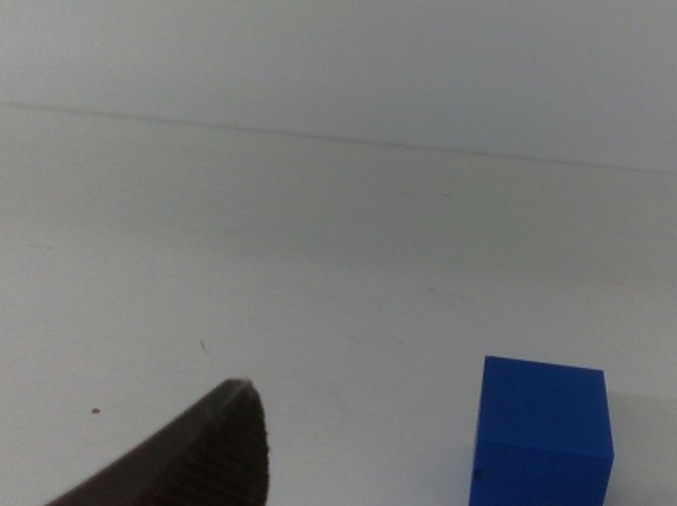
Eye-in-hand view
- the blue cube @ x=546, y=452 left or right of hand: Right.
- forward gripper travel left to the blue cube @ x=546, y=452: 12.0 centimeters.
